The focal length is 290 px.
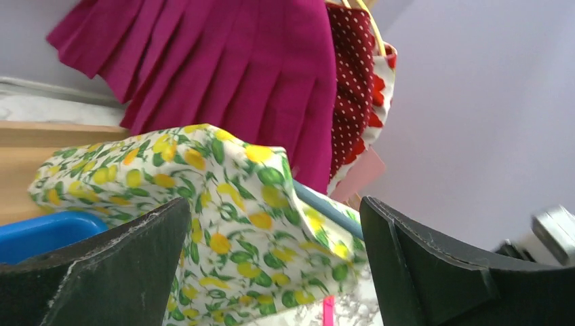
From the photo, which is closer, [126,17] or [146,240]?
[146,240]

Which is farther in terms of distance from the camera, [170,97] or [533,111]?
[533,111]

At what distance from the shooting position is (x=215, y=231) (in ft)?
0.877

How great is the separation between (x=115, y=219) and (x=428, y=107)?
0.787 metres

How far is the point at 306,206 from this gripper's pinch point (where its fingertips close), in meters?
0.080

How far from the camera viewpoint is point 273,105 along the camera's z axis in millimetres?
376

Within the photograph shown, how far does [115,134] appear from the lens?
57.7 cm

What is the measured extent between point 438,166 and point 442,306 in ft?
2.668

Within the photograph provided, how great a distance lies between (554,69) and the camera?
0.633 m

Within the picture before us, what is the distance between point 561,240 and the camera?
0.247 meters

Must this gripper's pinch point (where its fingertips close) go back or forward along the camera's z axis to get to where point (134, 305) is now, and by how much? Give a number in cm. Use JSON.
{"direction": "back", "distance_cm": 5.5}

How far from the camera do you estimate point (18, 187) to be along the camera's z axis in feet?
1.501

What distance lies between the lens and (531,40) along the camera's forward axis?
66.0 centimetres

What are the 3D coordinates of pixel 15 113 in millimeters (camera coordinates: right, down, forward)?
(-500, -97, 528)

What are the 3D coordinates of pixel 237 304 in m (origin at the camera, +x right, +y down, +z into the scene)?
(-0.056, 0.147, 0.312)

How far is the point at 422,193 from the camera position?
2.708 feet

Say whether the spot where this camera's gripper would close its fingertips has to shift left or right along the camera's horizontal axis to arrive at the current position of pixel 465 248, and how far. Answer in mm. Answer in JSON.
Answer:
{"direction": "right", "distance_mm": 57}

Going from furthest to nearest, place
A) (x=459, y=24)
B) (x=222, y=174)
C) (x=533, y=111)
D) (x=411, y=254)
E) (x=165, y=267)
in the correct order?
(x=459, y=24), (x=533, y=111), (x=222, y=174), (x=165, y=267), (x=411, y=254)

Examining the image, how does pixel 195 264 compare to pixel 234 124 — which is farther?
pixel 234 124

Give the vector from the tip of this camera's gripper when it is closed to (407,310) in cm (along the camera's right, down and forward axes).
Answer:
(4.5, 2.8, -5.5)

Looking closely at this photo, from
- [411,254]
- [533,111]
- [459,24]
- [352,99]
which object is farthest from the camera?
[459,24]

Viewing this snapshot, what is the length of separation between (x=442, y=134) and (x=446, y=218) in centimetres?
22.7

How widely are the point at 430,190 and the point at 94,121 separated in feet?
2.766

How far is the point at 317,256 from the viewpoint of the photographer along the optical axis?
0.242 meters

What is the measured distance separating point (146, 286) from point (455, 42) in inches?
35.56

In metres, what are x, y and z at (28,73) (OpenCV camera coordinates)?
(-0.519, -0.184, 0.576)

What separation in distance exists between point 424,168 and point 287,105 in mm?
605
